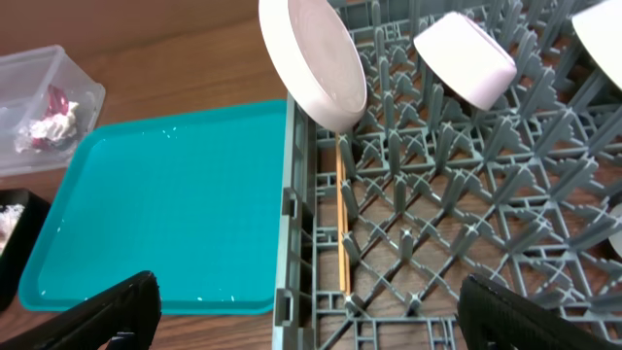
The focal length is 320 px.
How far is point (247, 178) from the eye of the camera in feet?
1.489

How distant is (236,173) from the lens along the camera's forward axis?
0.462 m

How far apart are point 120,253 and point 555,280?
1.730 feet

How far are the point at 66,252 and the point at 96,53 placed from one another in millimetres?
468

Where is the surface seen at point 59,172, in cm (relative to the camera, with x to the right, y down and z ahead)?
(-44.0, -0.3, 55.3)

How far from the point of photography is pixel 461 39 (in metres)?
0.321

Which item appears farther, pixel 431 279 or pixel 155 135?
pixel 155 135

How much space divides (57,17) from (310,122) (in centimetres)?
60.3

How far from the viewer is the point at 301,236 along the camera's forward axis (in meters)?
0.348

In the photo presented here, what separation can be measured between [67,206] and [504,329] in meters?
0.620

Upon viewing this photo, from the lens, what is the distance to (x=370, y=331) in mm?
325

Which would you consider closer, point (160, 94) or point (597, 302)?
point (597, 302)

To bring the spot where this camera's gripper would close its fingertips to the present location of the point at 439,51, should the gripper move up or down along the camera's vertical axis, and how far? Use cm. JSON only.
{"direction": "up", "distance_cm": 16.4}

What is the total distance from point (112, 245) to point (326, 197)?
0.319 meters

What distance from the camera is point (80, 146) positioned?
1.813ft

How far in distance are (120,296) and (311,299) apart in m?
0.286

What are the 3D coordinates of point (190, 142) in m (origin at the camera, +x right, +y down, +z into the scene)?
(-0.190, -0.051, 0.511)

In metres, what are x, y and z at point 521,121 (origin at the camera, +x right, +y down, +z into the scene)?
(0.262, -0.065, 0.384)

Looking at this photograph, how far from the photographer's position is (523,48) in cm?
35.1

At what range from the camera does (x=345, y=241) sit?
0.318 metres

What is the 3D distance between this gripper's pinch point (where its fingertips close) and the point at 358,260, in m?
0.269

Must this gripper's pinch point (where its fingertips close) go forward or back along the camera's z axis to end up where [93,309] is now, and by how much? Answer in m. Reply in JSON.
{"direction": "back", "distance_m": 0.026}

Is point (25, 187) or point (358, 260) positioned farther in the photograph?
point (25, 187)

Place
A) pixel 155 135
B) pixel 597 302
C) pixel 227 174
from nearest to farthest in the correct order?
pixel 597 302, pixel 227 174, pixel 155 135

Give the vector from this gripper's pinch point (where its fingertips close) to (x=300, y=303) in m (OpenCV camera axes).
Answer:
(-0.007, 0.097, 0.225)

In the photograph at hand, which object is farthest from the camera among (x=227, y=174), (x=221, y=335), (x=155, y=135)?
(x=155, y=135)

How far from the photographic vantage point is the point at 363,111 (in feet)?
1.292
